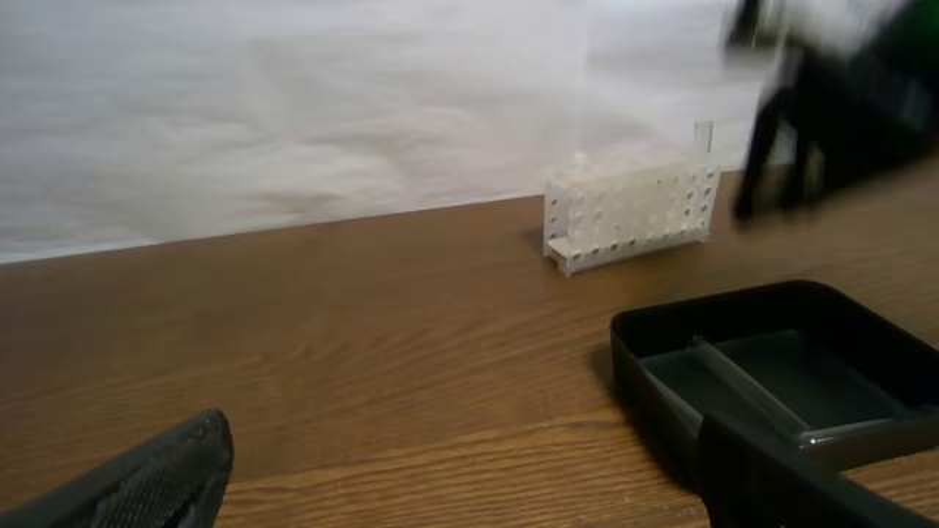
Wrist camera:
Input: How far does the arm still need to advance before the fingertips are even with the tray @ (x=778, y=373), in mm? Just the number.
Output: 217
Input: how far till the fingertips are even with the rack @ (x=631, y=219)
Measure in mm. Just the number.
Output: 393
Input: With respect to the gripper, is the rack located on the left or on the right?
Output: right
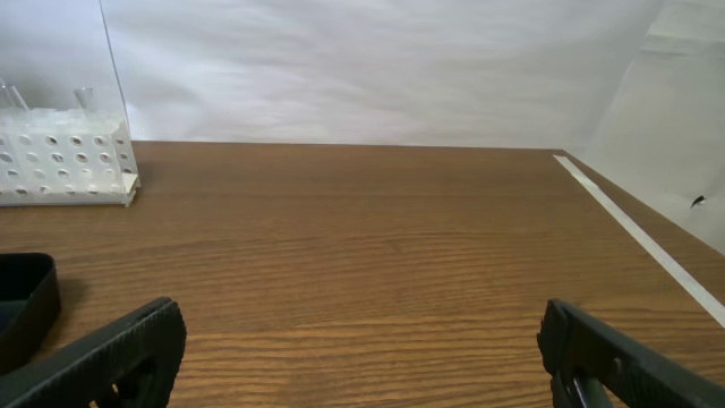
Input: How far does the arm still need to advance before the fingertips are even with the rack @ (x=62, y=164), in mm? Just the number.
Output: 285
Input: With respect to the gripper, is the rack @ (x=62, y=164) located on the left or on the right?
Output: left
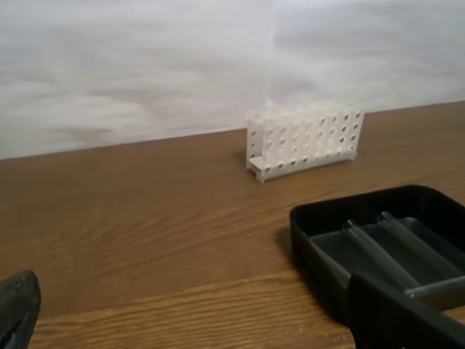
Input: How far does the arm still need to advance before the fingertips are even with the tray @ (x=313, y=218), in mm? Just the number.
Output: 232
Input: With respect to the gripper, is the tray located on the left or on the right?
Output: right
